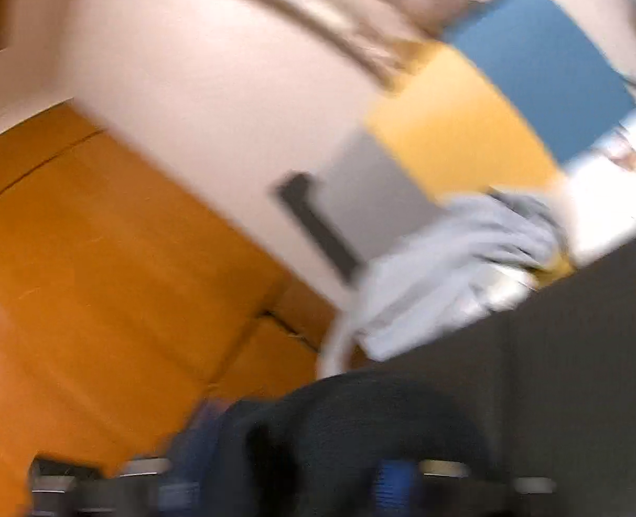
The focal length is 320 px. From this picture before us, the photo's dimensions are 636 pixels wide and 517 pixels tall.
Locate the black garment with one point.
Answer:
(345, 454)

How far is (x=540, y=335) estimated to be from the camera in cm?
35.9

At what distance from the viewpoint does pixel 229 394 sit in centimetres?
114.0

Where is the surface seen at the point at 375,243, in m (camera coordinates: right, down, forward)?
(0.189, -0.054, 1.057)

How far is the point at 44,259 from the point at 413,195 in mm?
1427

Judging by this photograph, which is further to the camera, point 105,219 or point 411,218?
point 105,219

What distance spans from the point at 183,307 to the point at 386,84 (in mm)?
1143

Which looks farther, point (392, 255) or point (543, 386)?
point (392, 255)

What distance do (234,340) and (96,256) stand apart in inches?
28.54

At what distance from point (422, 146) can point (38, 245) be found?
1516mm

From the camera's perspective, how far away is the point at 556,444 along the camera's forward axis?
0.756 feet

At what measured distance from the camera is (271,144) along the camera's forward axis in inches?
48.24

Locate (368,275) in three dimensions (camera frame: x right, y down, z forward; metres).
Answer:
(0.176, 0.057, 1.128)

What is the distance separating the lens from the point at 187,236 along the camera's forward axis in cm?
150.0

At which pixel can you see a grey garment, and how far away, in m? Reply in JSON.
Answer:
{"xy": [450, 276], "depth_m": 0.743}

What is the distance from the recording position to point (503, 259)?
2.186ft

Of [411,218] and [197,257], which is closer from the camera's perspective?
[411,218]

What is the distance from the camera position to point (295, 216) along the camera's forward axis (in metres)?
1.209

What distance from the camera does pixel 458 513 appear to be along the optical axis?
2.32 inches
